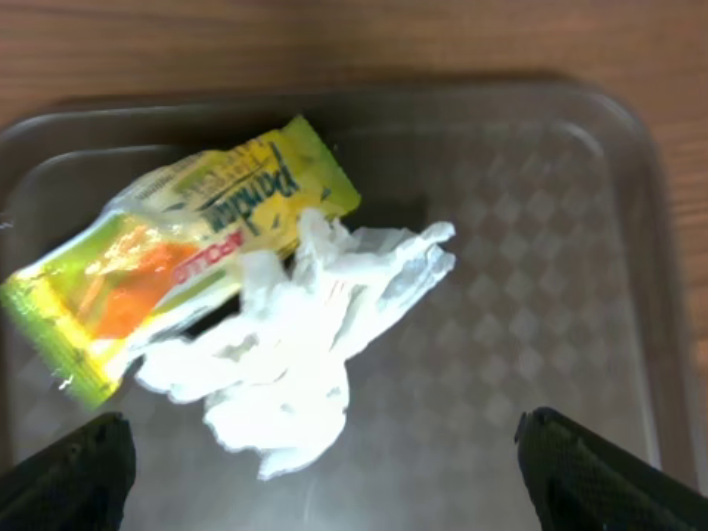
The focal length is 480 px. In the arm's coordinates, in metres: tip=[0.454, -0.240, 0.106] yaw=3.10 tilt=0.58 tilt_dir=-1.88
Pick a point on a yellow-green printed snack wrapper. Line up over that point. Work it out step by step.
Yellow-green printed snack wrapper: at (145, 273)
Going straight down, the gripper lands at: (279, 376)
Error right in the picture ≈ -0.052 m
Error up in the picture ≈ 0.039 m
Picture right, in the arm's axes = (cos(yaw), sin(yaw)) = (cos(3.10), sin(3.10)) = (-0.999, 0.042)
Picture up, in the arm's axes = (-sin(yaw), cos(yaw)) = (-0.042, -0.999)
Move = error right × picture right + error up × picture up = -0.052 × (-0.999, 0.042) + 0.039 × (-0.042, -0.999) = (0.050, -0.041) m
New position = tip + move = (0.454, -0.240) + (0.050, -0.041) = (0.504, -0.281) m
Distance to move = √(0.050² + (-0.041)²) = 0.065 m
Lined up already (within 0.02 m)? 0.065 ≥ 0.02, so no
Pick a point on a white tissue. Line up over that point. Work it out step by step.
White tissue: at (263, 366)
Going straight down, the gripper lands at: (279, 376)
Error right in the picture ≈ -0.006 m
Error up in the picture ≈ 0.004 m
Picture right, in the arm's axes = (cos(yaw), sin(yaw)) = (cos(3.10), sin(3.10)) = (-0.999, 0.042)
Picture up, in the arm's axes = (-sin(yaw), cos(yaw)) = (-0.042, -0.999)
Move = error right × picture right + error up × picture up = -0.006 × (-0.999, 0.042) + 0.004 × (-0.042, -0.999) = (0.006, -0.004) m
New position = tip + move = (0.454, -0.240) + (0.006, -0.004) = (0.460, -0.244) m
Distance to move = √(0.006² + (-0.004)²) = 0.007 m
Lined up already (within 0.02 m)? 0.007 < 0.02, so yes
